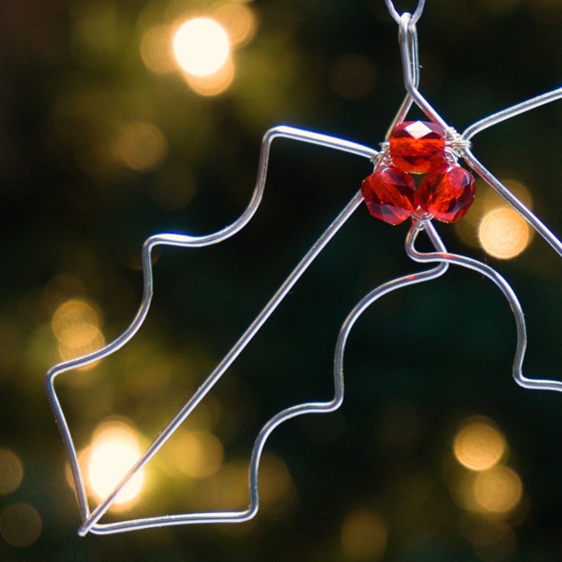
Give me the depth of the faceted red bead at 389,194.
A. 16.8 centimetres
B. 30.3 centimetres
A

From this photo, how wide is the cluster of red beads, in centimetres?
1.5 centimetres

Now find how far the faceted red bead at 389,194 is from the cluster of red beads at 431,189. [centimetres]
0.6 centimetres

